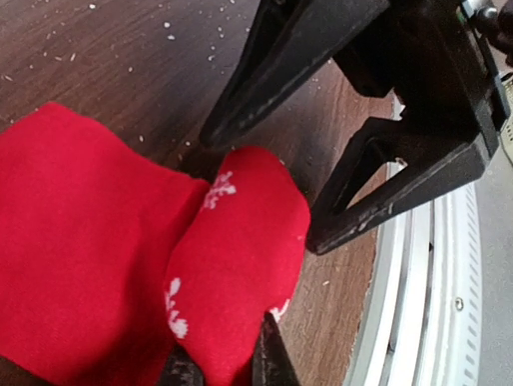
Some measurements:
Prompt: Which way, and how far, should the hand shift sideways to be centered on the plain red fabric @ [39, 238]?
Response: 5.2 cm left.

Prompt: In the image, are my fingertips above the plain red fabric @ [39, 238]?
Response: No.

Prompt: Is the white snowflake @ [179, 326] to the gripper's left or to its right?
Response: From what I can see, left.

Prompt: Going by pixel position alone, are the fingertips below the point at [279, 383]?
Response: No.

